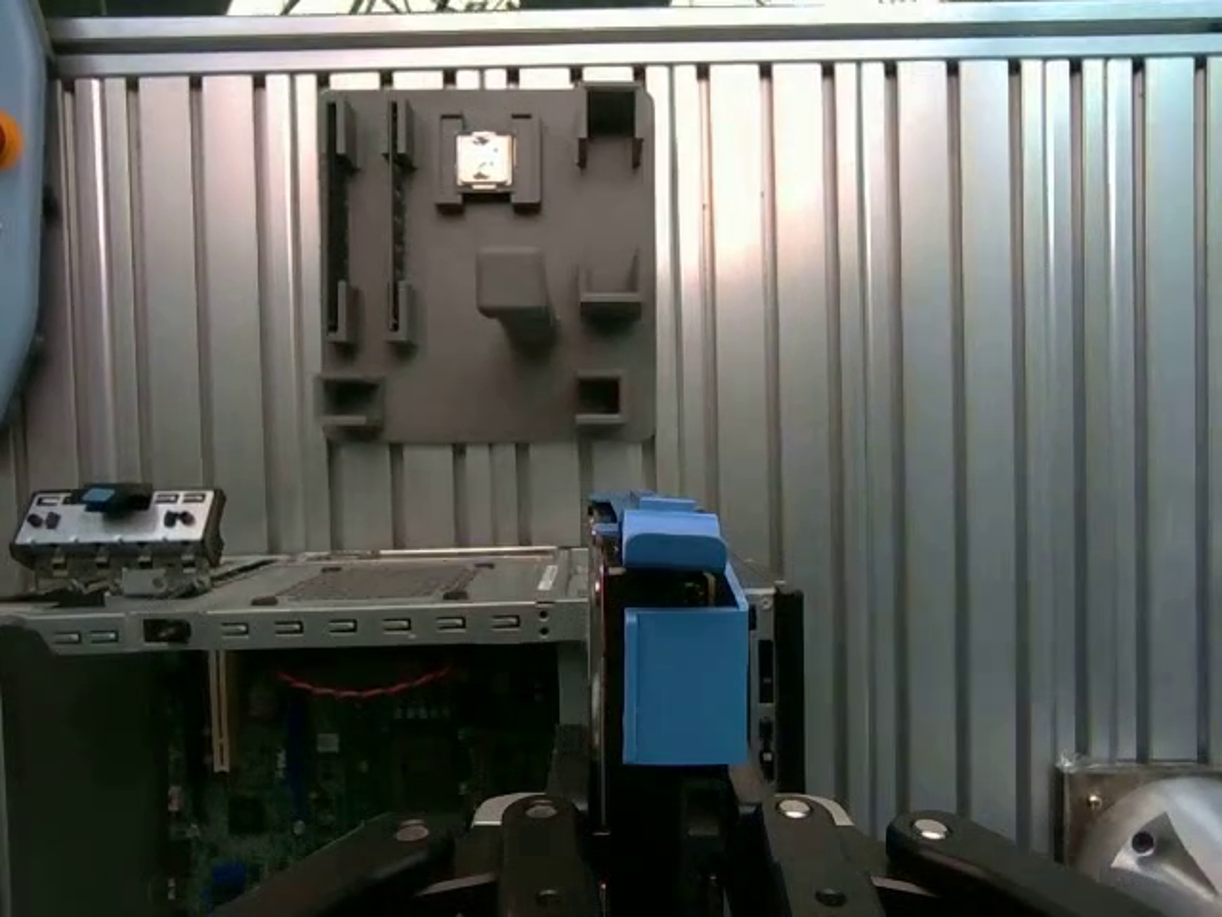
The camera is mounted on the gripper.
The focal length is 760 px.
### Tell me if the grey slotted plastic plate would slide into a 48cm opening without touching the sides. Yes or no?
Yes

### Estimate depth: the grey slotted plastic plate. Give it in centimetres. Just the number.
32.9

